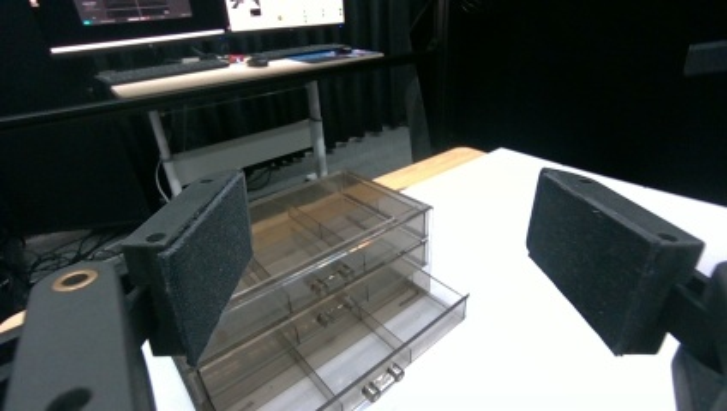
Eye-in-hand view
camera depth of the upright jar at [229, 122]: Can't see any upright jar.
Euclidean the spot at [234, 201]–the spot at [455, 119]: 149 cm.
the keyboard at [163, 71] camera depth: 132 cm.
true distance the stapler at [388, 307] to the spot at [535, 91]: Can't see any stapler.
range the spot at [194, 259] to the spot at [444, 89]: 147 cm.
